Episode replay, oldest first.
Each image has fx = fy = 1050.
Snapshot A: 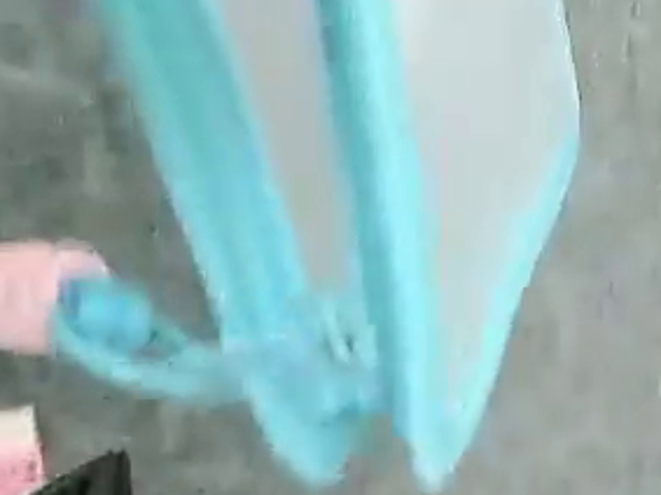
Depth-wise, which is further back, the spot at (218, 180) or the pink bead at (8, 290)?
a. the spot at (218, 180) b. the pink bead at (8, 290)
b
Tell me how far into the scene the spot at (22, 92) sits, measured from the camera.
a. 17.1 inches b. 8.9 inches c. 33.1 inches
b
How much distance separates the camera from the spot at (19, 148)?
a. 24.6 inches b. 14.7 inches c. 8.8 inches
c
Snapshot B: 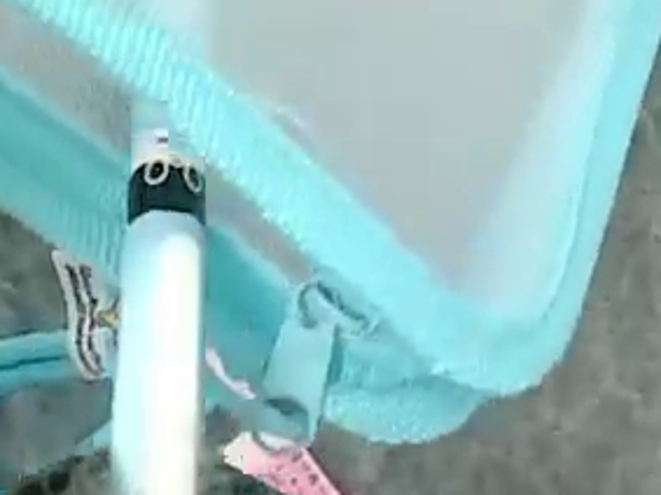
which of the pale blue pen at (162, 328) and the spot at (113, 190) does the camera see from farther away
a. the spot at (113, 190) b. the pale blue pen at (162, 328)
a
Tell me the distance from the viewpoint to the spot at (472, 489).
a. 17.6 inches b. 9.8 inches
b
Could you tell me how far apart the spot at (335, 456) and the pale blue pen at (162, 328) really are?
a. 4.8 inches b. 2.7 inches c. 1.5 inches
a
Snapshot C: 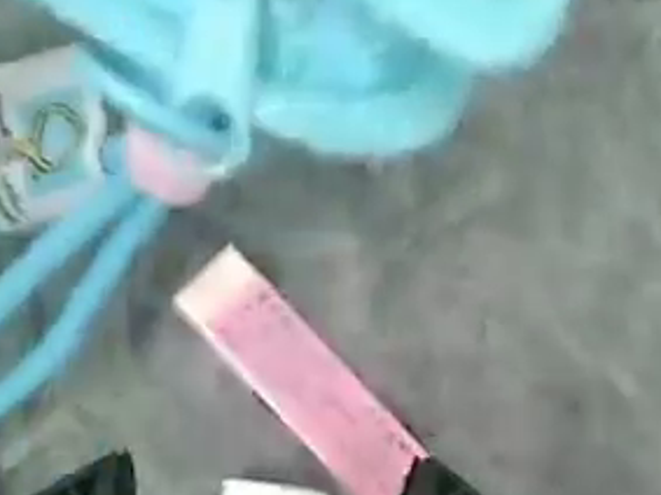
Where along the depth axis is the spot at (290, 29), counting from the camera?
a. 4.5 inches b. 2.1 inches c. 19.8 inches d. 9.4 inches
a
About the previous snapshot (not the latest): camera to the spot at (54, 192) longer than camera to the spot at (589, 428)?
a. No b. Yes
a
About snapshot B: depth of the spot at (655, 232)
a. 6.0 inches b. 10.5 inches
b
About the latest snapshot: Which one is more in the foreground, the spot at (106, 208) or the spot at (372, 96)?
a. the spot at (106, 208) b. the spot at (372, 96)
b
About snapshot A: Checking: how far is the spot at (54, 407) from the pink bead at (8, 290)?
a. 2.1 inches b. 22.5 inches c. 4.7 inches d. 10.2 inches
a
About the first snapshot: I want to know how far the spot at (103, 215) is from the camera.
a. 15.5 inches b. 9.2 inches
b
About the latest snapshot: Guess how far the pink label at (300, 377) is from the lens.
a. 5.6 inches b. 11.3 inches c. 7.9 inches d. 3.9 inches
c
